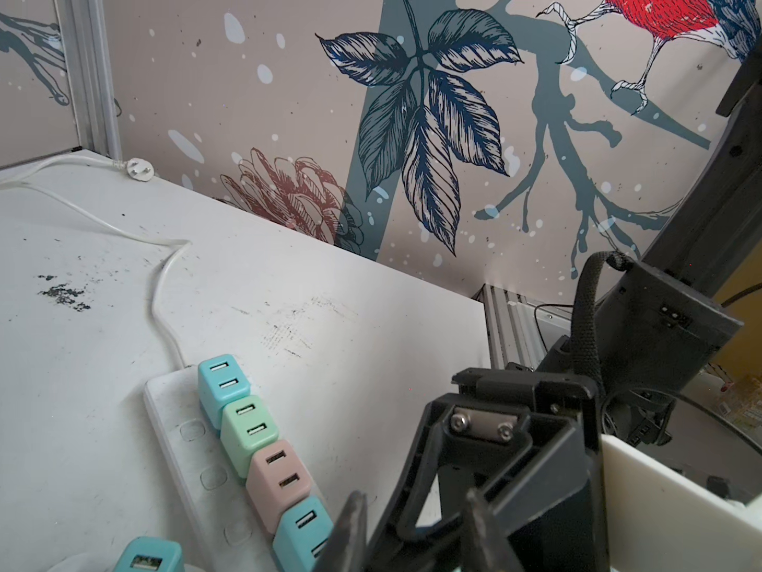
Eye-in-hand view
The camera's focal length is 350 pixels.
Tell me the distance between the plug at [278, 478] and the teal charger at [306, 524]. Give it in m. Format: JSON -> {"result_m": 0.032}
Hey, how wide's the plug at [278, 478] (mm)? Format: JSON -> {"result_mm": 41}
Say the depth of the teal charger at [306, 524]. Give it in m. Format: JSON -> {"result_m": 0.213}
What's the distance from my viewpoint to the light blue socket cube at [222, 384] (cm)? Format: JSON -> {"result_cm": 25.9}
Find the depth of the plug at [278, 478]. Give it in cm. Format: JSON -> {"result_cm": 22.4}
